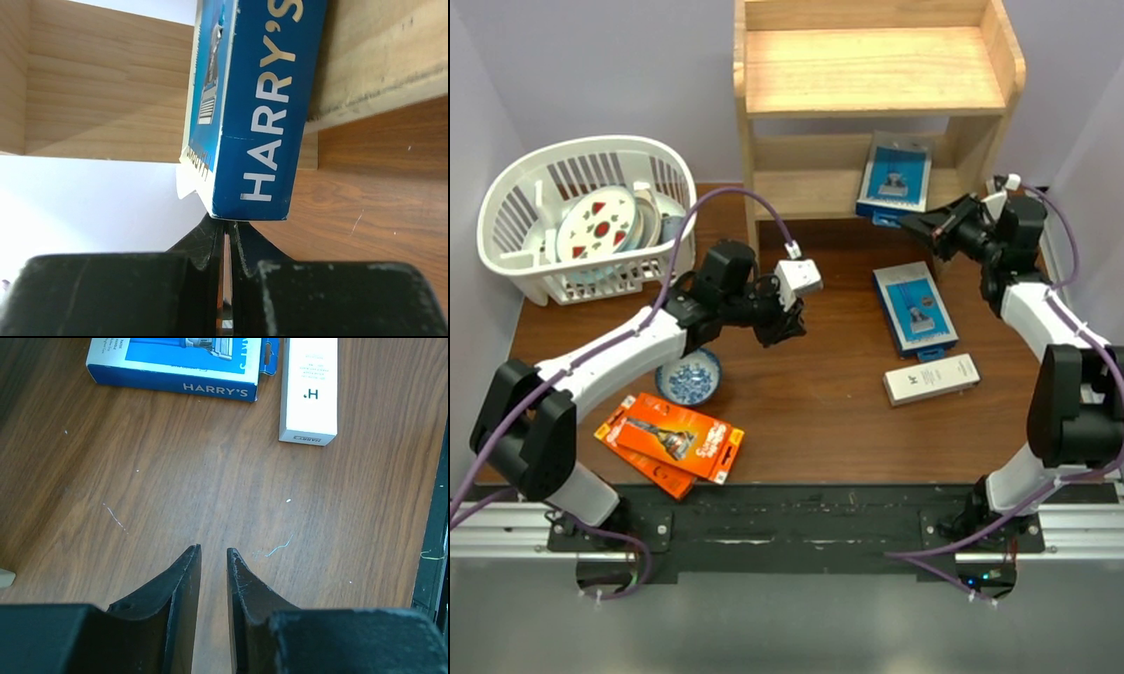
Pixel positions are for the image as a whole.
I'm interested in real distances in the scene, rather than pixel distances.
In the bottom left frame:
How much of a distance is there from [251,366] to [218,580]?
0.785 ft

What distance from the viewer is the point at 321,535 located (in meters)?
0.306

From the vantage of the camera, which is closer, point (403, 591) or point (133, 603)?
point (133, 603)

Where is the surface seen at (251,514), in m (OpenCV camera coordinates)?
(0.026, 0.007, 0.307)

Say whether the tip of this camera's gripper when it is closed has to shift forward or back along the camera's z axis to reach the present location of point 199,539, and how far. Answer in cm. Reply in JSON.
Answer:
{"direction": "forward", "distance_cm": 15.1}

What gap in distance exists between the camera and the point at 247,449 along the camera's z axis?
322 millimetres

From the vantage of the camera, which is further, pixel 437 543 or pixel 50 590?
pixel 437 543

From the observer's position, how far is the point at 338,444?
0.329 m

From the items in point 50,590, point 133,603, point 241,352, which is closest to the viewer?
point 133,603

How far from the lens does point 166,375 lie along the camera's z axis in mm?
299

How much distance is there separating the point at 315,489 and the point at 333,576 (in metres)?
0.100

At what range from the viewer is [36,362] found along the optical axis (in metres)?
0.331

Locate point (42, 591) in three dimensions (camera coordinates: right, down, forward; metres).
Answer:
(-0.194, 0.087, 0.281)

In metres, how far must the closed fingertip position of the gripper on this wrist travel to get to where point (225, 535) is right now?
0.153

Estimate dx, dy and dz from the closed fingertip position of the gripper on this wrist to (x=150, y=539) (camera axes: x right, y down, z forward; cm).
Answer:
(-7.7, 0.9, 14.8)

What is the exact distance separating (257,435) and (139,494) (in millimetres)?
154

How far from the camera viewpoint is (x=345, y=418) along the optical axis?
13.23 inches

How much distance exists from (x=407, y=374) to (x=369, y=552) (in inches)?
9.52

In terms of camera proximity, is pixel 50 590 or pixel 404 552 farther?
pixel 404 552

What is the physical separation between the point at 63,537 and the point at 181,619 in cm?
26.6

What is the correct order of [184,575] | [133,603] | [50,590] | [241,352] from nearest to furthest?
[133,603] < [184,575] < [50,590] < [241,352]

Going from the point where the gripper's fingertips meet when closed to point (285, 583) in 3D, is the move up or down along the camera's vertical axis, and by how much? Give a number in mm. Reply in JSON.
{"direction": "down", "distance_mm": 57}

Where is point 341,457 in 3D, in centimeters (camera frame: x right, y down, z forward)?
(13.6, -6.1, 32.6)

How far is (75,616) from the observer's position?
32mm

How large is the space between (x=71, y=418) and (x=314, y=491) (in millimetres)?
299

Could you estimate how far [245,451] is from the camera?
12.65 inches

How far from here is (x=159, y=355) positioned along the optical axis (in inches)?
11.81
